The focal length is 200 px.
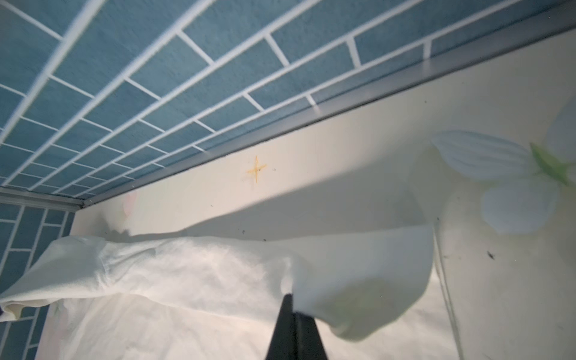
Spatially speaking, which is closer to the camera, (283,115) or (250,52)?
(250,52)

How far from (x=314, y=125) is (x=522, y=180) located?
0.17 metres

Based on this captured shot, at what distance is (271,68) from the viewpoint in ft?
0.70

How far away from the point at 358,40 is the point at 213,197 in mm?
249

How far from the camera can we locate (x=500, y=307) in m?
0.13

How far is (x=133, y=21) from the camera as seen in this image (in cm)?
16.7

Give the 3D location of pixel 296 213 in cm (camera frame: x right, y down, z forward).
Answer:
(0.4, 2.7, 21.9)

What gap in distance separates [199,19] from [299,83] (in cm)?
10.9

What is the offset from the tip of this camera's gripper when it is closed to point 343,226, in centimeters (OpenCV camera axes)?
(4.9, -1.6, 9.6)

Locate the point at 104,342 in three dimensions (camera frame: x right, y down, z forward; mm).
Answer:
(-318, 244, 340)

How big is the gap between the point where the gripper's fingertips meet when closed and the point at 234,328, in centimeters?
16.6

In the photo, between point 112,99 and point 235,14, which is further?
point 112,99

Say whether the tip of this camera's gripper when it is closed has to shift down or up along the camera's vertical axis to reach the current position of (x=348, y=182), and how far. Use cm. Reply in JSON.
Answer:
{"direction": "up", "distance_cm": 5.5}

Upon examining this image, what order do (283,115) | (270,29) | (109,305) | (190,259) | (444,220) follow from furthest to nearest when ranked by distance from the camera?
(109,305)
(283,115)
(190,259)
(270,29)
(444,220)

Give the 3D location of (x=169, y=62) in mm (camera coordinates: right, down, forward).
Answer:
(-124, -117, 203)

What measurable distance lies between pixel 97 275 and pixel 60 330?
295mm

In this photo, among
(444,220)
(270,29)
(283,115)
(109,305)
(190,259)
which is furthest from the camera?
(109,305)

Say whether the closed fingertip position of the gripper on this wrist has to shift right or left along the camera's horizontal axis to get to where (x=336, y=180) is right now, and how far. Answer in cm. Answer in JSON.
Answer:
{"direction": "right", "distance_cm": 4.5}

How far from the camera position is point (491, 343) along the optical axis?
0.13m

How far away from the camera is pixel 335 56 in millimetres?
203

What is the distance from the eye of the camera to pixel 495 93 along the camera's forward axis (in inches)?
6.25

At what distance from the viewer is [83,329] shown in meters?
0.39

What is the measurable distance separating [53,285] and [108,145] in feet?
0.69

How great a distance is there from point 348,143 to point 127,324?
419 millimetres

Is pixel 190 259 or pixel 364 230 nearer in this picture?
pixel 364 230

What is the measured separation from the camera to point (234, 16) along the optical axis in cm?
16.6

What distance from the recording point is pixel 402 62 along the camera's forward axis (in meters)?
0.21
